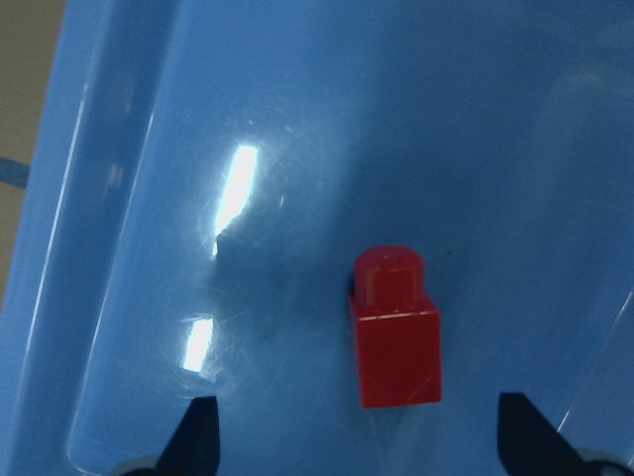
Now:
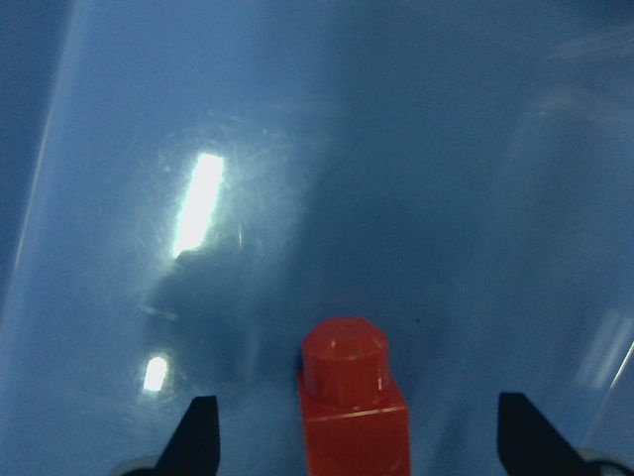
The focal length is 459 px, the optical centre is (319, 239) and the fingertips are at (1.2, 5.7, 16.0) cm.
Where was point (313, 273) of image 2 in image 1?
[362, 209]
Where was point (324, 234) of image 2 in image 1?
[372, 177]
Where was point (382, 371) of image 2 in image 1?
[418, 283]
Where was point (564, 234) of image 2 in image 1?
[583, 189]
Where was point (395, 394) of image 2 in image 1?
[429, 302]
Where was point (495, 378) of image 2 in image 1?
[515, 305]
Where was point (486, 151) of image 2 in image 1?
[517, 117]
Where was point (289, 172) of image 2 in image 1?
[345, 125]
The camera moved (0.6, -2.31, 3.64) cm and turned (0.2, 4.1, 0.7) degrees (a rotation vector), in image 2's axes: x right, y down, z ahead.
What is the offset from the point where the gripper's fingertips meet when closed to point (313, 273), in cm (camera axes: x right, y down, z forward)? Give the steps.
Match in image 1: (362, 209)
Lens distortion: small
With the camera's turn undone = (362, 209) rotated by (-0.2, -4.1, -0.7) degrees = (329, 210)
Disparity in y = 210 - 273 = -63 px
Pixels from centre = 210 - 239 = -29 px
Depth = (focal length × move down - pixels from centre × move ahead) / disparity = (459 × (-2.31) - (-29) × 3.64) / (-63) = (-1060.29 - (-105.56)) / (-63) = -954.73 / (-63) = 15.2 cm
Right of the camera = (x - centre x) × depth / focal length = (313 - 319) × 15.2 / 459 = -0.2 cm
Down from the camera = (y - centre y) × depth / focal length = (273 - 239) × 15.2 / 459 = 1.1 cm
From the fingertips = (right, down, depth) - fingertips = (-0.2, 1.1, 15.2) - (1.2, 5.7, 16.0) = (-1.4, -4.6, -0.8) cm
Would closing now pinch that exact spot? no
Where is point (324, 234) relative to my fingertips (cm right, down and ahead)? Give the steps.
Match in image 1: (372, 177)
Lens distortion: small
With the camera's turn undone = (372, 177) rotated by (-0.2, -4.1, -0.7) degrees = (338, 179)
Disparity in y = 179 - 234 = -55 px
Pixels from centre = 179 - 239 = -60 px
Depth = (focal length × move down - pixels from centre × move ahead) / disparity = (459 × (-2.31) - (-60) × 3.64) / (-55) = (-1060.29 - (-218.4)) / (-55) = -841.89 / (-55) = 15.3 cm
Right of the camera = (x - centre x) × depth / focal length = (324 - 319) × 15.3 / 459 = 0.2 cm
Down from the camera = (y - centre y) × depth / focal length = (234 - 239) × 15.3 / 459 = -0.2 cm
From the fingertips = (right, down, depth) - fingertips = (0.2, -0.2, 15.3) - (1.2, 5.7, 16.0) = (-1.0, -5.9, -0.7) cm
Would closing now pinch that exact spot? no
